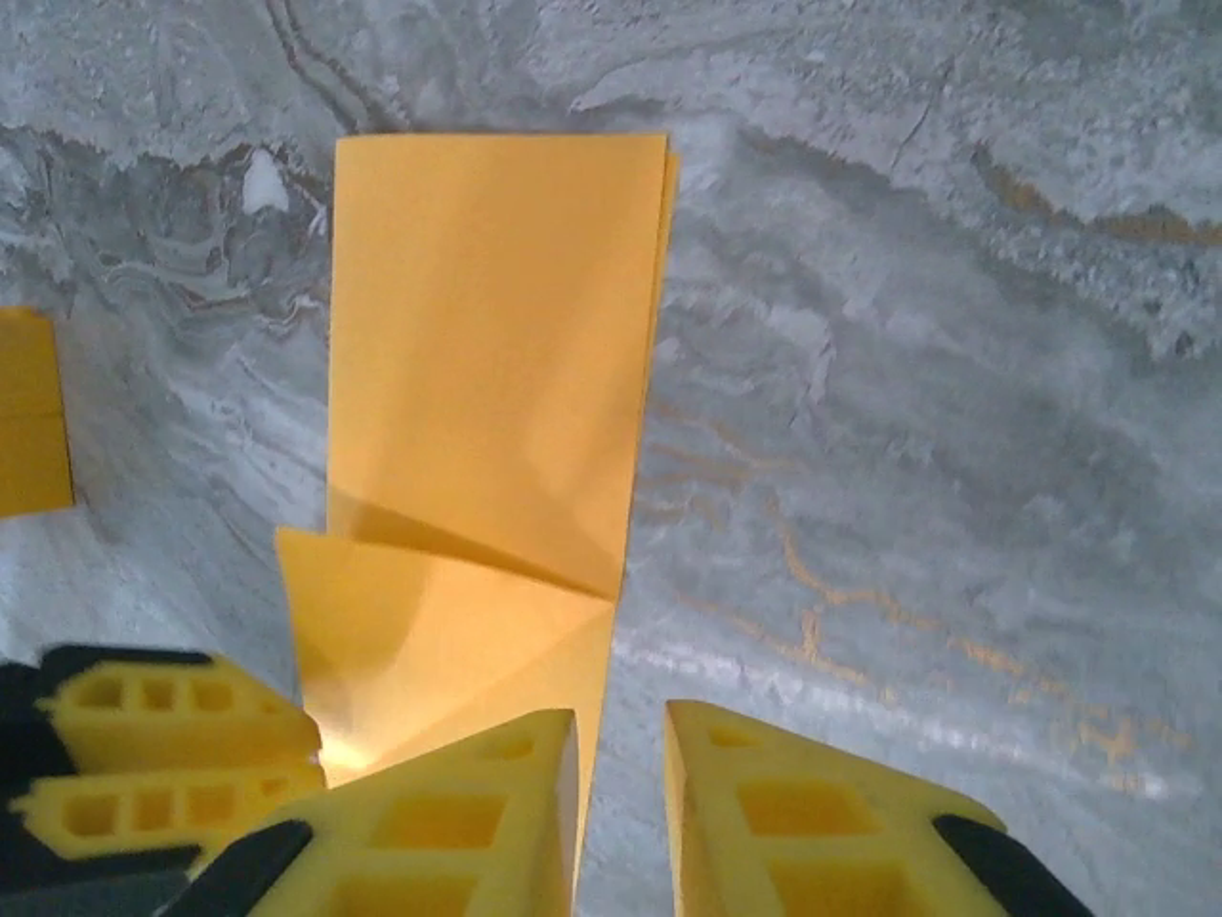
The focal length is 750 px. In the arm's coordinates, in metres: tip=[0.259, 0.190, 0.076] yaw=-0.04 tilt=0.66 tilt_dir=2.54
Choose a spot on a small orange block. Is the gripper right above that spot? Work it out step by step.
Small orange block: at (35, 476)
Spot straight below the gripper: (796, 608)
Error right in the picture ≈ -0.304 m
Error up in the picture ≈ 0.011 m
Picture right, in the arm's axes = (cos(yaw), sin(yaw)) = (cos(-0.04), sin(-0.04)) = (0.999, -0.040)
Picture up, in the arm's axes = (-sin(yaw), cos(yaw)) = (0.040, 0.999)
Move = error right × picture right + error up × picture up = -0.304 × (0.999, -0.040) + 0.011 × (0.040, 0.999) = (-0.303, 0.023) m
New position = tip + move = (0.259, 0.190) + (-0.303, 0.023) = (-0.044, 0.213) m
Distance to move = √((-0.303)² + 0.023²) = 0.304 m
Lined up (within 0.02 m)? 0.304 ≥ 0.02, so no
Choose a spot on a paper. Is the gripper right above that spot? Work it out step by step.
Paper: at (499, 285)
Spot straight below the gripper: (796, 608)
Error right in the picture ≈ -0.070 m
Error up in the picture ≈ 0.067 m
Picture right, in the arm's axes = (cos(yaw), sin(yaw)) = (cos(-0.04), sin(-0.04)) = (0.999, -0.040)
Picture up, in the arm's axes = (-sin(yaw), cos(yaw)) = (0.040, 0.999)
Move = error right × picture right + error up × picture up = -0.070 × (0.999, -0.040) + 0.067 × (0.040, 0.999) = (-0.067, 0.070) m
New position = tip + move = (0.259, 0.190) + (-0.067, 0.070) = (0.192, 0.260) m
Distance to move = √((-0.067)² + 0.070²) = 0.097 m
Lined up (within 0.02 m)? 0.097 ≥ 0.02, so no
